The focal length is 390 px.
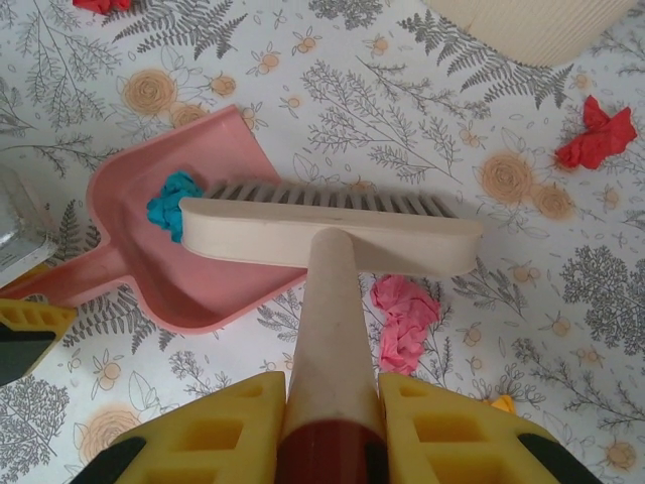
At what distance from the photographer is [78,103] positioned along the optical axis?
0.989 feet

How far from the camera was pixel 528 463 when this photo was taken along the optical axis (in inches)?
2.33

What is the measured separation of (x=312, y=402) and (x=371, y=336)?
0.203m

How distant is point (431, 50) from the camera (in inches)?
13.27

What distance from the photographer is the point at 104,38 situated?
0.316m

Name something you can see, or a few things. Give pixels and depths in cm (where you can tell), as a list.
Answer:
- pink scrap (403, 321): 26.3 cm
- cream brush (333, 230): 18.4 cm
- orange scrap (501, 404)

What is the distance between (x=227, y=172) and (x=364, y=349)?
22.6 cm

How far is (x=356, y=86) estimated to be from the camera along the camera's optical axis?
323 mm

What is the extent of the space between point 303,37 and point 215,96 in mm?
91

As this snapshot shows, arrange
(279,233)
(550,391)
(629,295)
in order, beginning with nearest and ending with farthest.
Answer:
(279,233) < (550,391) < (629,295)

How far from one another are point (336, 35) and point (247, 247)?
0.764 ft

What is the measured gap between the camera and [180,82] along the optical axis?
1.024 feet

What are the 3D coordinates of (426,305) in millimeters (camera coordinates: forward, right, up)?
(262, 67, -42)

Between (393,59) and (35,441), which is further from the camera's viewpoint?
(393,59)

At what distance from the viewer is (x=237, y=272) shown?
279 millimetres

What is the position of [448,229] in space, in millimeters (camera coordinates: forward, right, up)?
(194, 61, 6)

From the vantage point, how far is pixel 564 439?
272mm

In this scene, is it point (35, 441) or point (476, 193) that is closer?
point (35, 441)
